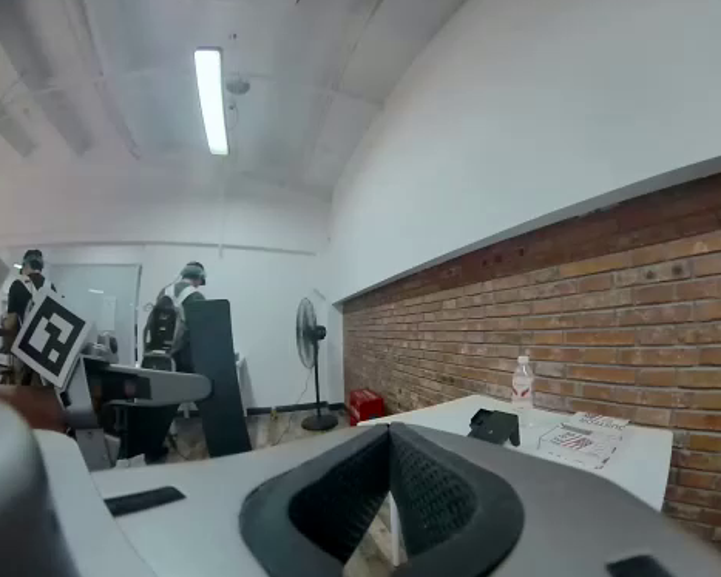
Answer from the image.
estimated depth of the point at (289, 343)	3.08 metres
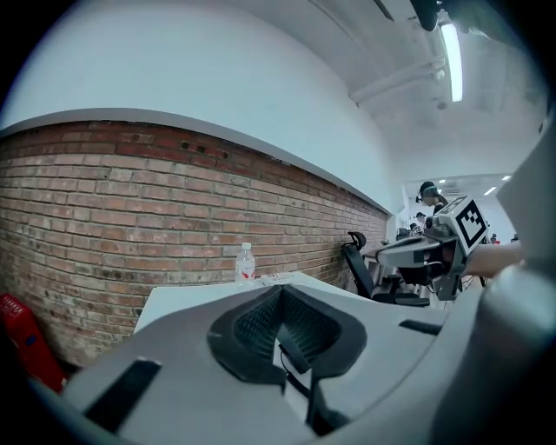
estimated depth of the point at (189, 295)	0.42 metres
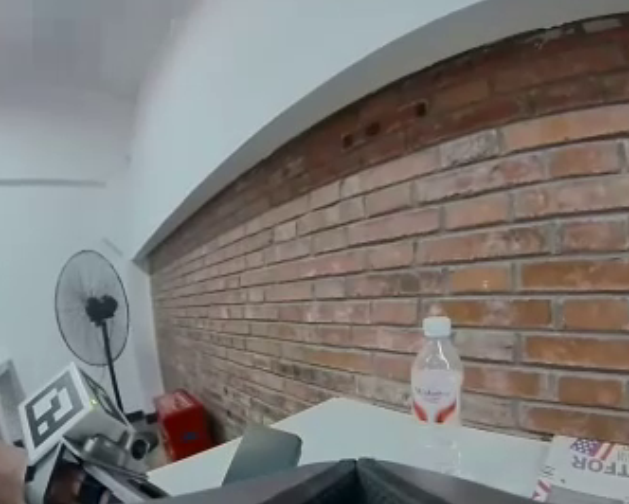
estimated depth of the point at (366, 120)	0.66 metres
